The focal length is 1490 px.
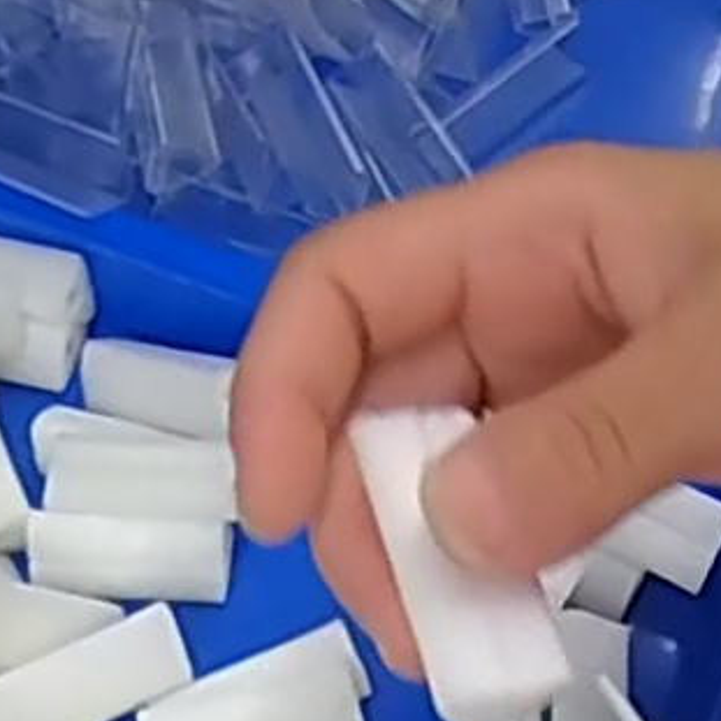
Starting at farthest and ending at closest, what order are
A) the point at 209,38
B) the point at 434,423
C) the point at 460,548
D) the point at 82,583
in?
the point at 209,38
the point at 82,583
the point at 434,423
the point at 460,548

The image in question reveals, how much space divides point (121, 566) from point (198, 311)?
0.064m

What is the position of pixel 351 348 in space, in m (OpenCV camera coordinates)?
(-0.001, -0.002, 0.226)

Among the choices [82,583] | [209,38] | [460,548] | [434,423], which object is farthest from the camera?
[209,38]

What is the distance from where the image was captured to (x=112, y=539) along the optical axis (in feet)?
1.136

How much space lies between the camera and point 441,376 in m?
0.244

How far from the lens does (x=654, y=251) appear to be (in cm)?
22.5

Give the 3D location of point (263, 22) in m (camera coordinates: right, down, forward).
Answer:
(-0.026, -0.091, 0.395)

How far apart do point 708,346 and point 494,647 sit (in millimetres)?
52

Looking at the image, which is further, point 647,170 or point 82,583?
point 82,583

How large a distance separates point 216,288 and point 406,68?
0.090m

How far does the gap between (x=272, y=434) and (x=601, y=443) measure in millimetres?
48

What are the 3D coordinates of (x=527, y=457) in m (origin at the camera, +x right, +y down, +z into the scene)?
(0.023, 0.013, 0.202)

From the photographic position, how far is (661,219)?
0.225 meters

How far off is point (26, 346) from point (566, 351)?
0.584ft

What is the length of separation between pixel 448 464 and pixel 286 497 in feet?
0.091

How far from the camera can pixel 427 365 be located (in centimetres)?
24.2

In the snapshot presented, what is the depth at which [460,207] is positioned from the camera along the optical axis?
0.750 feet

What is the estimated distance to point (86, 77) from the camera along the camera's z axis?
0.408 meters

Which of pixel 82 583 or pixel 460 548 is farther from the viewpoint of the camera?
pixel 82 583

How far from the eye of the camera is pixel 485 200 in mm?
229

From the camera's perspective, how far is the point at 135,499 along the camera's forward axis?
0.346m

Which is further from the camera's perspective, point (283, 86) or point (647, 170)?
point (283, 86)
